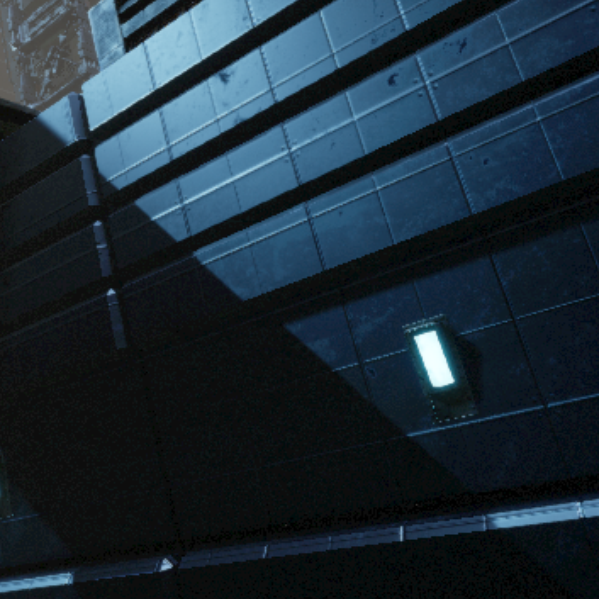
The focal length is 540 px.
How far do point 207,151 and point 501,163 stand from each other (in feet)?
10.7

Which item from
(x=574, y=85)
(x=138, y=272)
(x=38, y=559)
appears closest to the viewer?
(x=574, y=85)

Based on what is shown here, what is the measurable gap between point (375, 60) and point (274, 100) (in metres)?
1.15

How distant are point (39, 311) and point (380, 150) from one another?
16.9 ft

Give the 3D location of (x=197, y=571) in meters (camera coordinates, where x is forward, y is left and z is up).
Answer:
(6.09, 1.07, -2.84)

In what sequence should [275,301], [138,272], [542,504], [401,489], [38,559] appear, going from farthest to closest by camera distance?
[38,559], [138,272], [275,301], [401,489], [542,504]

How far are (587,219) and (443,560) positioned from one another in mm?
3110

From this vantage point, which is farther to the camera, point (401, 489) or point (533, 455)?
point (401, 489)

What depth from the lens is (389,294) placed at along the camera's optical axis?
17.1ft

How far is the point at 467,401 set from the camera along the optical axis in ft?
16.0

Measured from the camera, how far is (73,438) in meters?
7.35

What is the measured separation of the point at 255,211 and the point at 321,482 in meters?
2.85

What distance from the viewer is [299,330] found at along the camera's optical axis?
5705mm

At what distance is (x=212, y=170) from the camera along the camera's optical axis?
5.98 meters

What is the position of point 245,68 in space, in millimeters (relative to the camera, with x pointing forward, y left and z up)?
(5762, 597, 2545)

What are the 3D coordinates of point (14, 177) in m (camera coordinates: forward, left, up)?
(7.69, 4.05, 1.76)

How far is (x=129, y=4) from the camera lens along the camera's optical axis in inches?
286

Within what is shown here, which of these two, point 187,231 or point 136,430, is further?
point 136,430

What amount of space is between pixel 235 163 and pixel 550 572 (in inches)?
185

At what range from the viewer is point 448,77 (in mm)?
4686

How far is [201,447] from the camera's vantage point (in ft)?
20.8

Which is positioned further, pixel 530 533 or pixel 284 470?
pixel 284 470

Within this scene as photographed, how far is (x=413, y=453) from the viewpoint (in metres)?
5.13
